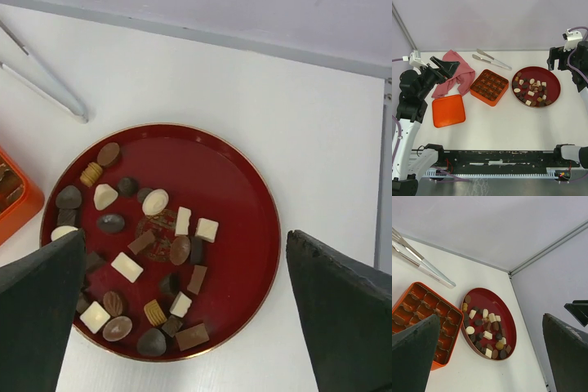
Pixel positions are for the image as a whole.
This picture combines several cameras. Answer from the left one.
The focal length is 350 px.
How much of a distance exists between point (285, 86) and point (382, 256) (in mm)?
283

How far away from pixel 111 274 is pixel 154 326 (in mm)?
84

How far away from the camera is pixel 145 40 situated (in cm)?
55.2

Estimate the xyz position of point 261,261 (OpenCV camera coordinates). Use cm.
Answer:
(8.5, 8.5, 45.9)

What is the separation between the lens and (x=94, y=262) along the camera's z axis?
43.1 centimetres

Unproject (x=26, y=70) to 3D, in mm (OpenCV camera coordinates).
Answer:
(-257, -190, 526)

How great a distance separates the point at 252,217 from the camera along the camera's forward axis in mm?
477

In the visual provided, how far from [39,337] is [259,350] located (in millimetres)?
385

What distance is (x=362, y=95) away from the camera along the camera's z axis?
21.46 inches

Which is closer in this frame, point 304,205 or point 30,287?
point 30,287

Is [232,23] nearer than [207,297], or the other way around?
[207,297]

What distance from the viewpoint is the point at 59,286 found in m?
0.117

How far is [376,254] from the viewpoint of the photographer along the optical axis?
483 millimetres

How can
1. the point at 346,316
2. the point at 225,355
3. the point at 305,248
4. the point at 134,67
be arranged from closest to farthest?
the point at 346,316 → the point at 305,248 → the point at 225,355 → the point at 134,67

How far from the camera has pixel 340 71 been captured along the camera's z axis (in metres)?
0.556

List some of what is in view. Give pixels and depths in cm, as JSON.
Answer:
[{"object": "dark red plate", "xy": [236, 180], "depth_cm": 49.1}]

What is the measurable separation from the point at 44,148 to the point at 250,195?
11.63 inches

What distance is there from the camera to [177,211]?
18.65 inches
